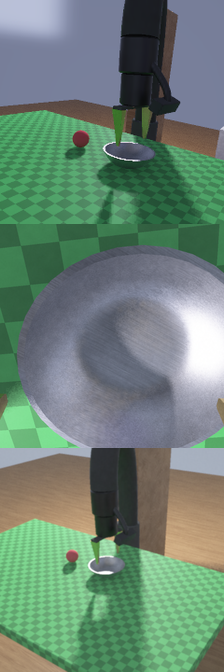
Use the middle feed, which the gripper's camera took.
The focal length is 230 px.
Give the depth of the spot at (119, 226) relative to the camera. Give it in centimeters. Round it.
About 11 centimeters.
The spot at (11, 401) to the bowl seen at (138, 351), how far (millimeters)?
About 87 millimeters.
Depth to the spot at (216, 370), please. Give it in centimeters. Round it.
About 12 centimeters.
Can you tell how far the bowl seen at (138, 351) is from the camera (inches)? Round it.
About 5 inches.
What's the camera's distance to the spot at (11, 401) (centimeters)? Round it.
About 15 centimeters.
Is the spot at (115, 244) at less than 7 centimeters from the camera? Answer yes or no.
No.
